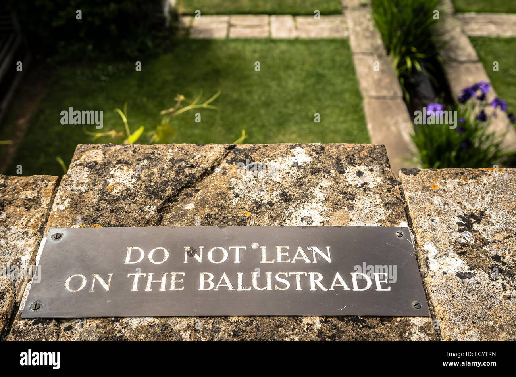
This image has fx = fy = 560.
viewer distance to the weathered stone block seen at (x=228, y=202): 54.2 cm
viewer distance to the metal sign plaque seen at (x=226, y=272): 50.4 cm
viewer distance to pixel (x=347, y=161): 56.7 cm
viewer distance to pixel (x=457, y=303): 49.2 cm
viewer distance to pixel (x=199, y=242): 51.7 cm
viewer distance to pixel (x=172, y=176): 55.7 cm
